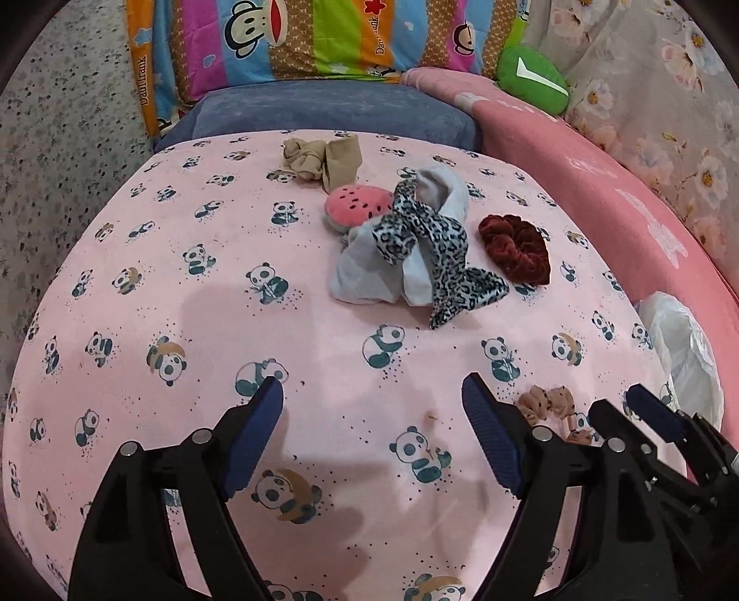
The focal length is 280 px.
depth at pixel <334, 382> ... 0.164 m
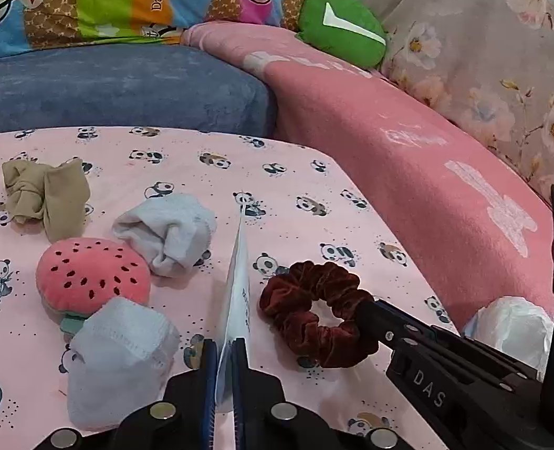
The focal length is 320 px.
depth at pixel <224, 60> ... 0.797 m
